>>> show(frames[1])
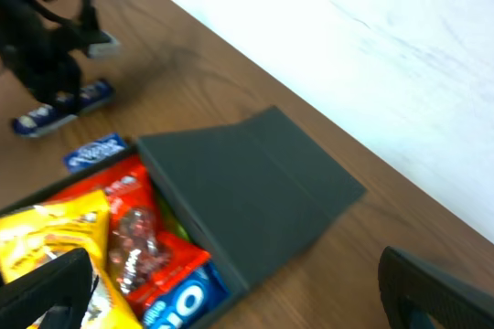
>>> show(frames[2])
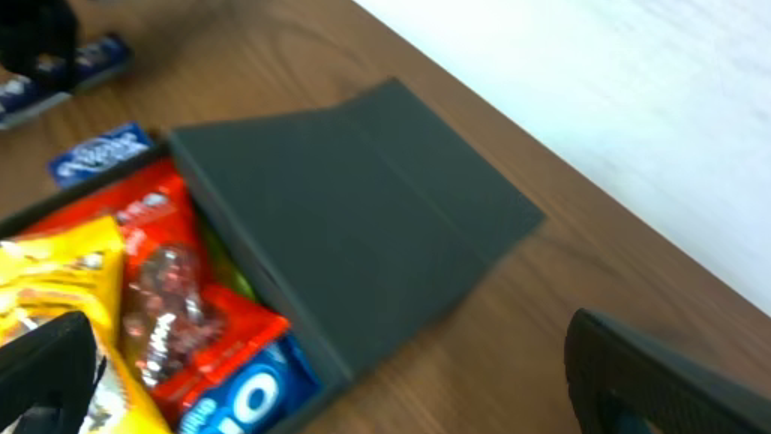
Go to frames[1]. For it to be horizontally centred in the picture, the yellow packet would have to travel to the right.
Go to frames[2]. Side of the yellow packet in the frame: left.
